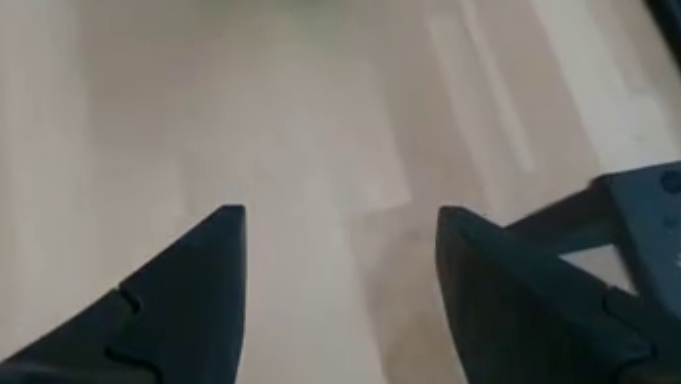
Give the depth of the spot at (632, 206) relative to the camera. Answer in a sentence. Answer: The spot at (632, 206) sits 0.262 m from the camera.
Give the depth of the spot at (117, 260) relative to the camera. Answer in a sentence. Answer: The spot at (117, 260) sits 0.353 m from the camera.
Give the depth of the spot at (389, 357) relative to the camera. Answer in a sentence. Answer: The spot at (389, 357) sits 0.376 m from the camera.
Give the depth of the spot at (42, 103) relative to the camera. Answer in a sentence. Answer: The spot at (42, 103) sits 0.369 m from the camera.
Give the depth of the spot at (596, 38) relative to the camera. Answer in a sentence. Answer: The spot at (596, 38) sits 0.492 m from the camera.
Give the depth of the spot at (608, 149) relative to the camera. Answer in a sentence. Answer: The spot at (608, 149) sits 0.461 m from the camera.
